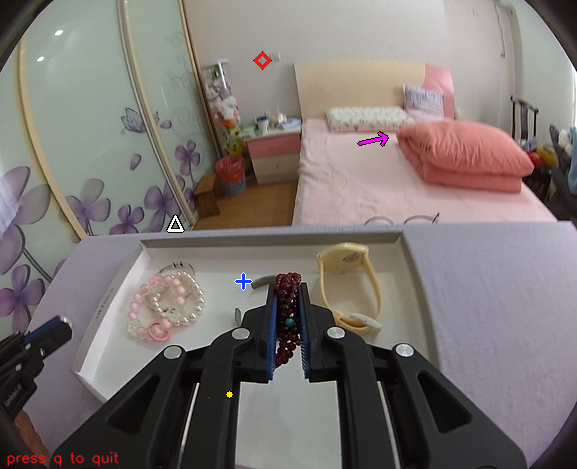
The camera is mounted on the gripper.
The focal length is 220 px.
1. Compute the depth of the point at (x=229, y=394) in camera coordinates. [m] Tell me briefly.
Depth: 0.05 m.
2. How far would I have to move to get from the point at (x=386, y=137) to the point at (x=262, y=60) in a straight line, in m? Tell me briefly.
roughly 1.26 m
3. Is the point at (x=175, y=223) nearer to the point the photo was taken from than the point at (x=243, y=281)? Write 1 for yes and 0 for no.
0
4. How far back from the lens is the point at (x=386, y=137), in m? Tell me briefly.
Roughly 1.29 m from the viewpoint.
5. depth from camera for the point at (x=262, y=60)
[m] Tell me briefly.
1.50 m, roughly.
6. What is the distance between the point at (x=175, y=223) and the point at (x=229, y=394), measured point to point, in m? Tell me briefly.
About 1.64 m, straight-line.
